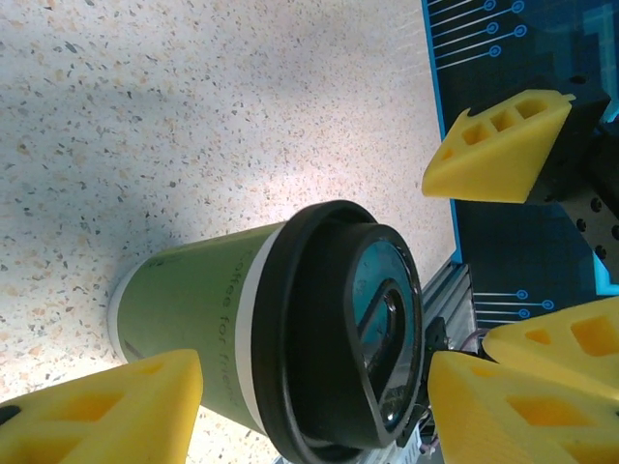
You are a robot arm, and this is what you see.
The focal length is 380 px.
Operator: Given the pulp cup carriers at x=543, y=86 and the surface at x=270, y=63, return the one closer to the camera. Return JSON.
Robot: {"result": null}
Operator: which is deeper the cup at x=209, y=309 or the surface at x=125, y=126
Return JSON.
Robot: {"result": "surface at x=125, y=126"}
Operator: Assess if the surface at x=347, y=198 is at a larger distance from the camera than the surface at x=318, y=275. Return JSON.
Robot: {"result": true}
